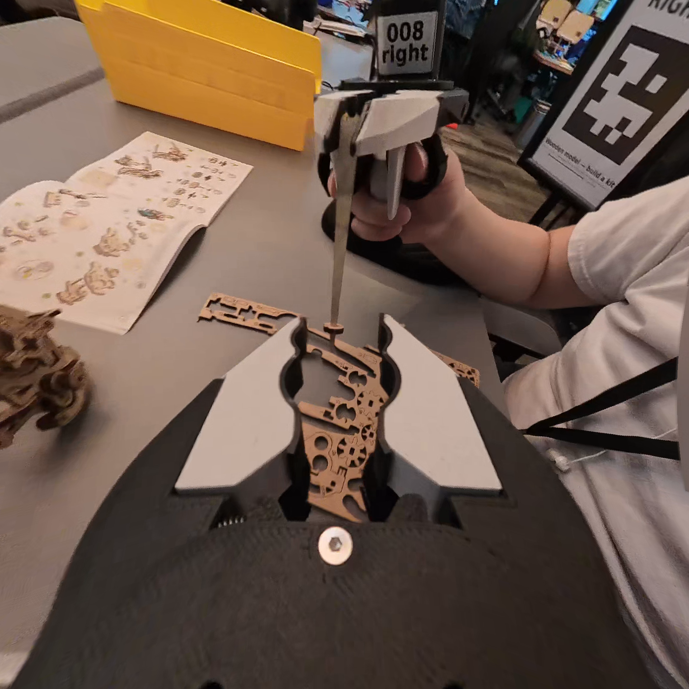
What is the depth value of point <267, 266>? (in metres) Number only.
0.301

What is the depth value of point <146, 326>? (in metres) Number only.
0.228

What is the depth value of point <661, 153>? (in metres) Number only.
0.484

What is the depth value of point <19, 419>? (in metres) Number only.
0.153

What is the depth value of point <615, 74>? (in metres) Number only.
0.512

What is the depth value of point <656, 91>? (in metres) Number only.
0.473

